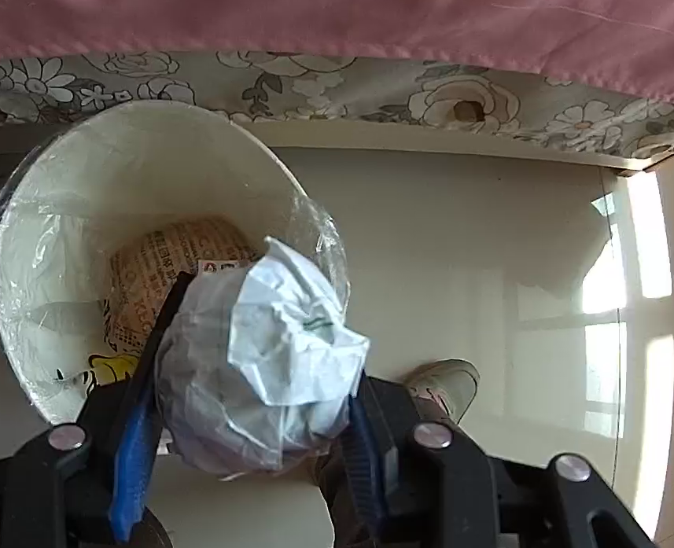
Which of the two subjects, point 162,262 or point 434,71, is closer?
point 434,71

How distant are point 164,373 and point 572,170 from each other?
2.590ft

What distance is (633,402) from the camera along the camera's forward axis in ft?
2.311

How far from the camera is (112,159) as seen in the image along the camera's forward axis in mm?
366

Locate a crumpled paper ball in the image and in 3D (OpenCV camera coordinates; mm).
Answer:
(263, 360), at (-13, 15, 83)

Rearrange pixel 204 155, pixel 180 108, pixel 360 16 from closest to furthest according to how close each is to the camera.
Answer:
pixel 360 16 < pixel 180 108 < pixel 204 155

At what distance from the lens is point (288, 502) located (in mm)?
577

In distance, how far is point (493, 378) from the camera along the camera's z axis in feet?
2.140

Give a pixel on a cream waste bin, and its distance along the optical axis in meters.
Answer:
[63, 185], 0.339 meters

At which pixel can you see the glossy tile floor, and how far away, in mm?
(527, 265), 683 mm

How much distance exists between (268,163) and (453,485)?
297 mm

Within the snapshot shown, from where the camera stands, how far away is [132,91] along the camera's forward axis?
0.309 metres

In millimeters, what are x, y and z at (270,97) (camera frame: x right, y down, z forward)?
(-44, -121, 316)

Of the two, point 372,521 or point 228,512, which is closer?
point 372,521

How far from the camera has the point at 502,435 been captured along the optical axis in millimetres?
646

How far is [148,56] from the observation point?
0.251m

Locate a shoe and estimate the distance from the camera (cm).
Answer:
(447, 382), 58.6 cm

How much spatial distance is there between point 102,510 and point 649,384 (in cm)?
90.3

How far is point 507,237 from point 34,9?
648mm

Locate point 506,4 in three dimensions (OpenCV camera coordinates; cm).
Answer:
(9.0, -12.8, 20.2)

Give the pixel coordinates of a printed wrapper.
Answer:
(174, 265)

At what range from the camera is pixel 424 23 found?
217 mm
